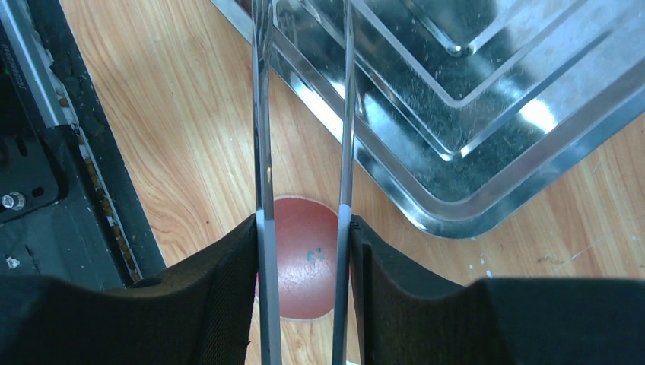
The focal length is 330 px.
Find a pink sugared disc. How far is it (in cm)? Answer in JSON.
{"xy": [305, 218], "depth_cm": 22.0}
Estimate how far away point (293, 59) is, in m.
0.21
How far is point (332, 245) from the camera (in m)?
0.22
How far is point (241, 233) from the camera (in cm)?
11.8
